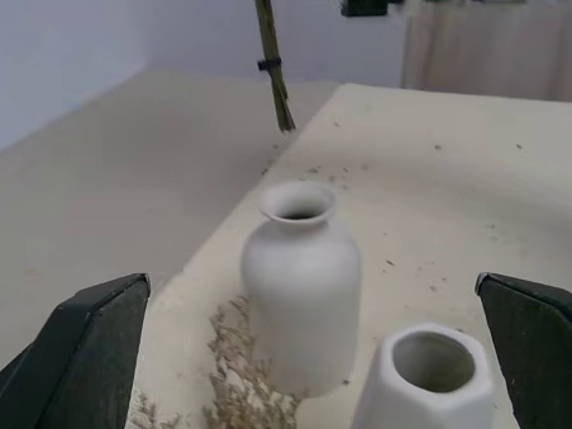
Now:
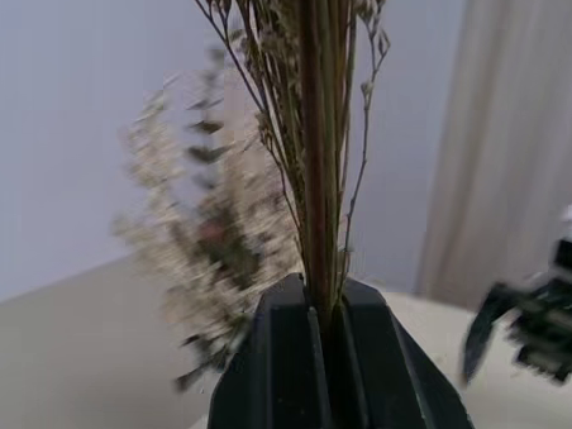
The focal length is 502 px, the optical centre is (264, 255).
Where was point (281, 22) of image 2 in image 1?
moved
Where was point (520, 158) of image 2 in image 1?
out of view
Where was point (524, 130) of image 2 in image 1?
out of view
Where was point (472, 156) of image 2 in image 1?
out of view
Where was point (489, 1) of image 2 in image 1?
out of view
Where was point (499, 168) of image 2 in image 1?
out of view
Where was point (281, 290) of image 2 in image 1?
on the gripper
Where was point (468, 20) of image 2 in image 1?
out of view
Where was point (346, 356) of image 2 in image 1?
on the gripper
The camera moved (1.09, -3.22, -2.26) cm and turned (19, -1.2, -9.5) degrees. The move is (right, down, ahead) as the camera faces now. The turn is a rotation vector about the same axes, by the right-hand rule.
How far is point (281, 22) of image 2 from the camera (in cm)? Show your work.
Match in image 1: it moved, so can't triangulate
Depth by eye ≈ 7.3 cm
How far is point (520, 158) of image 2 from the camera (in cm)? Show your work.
Match in image 1: out of view, so can't triangulate
Depth by eye ≈ 118.3 cm
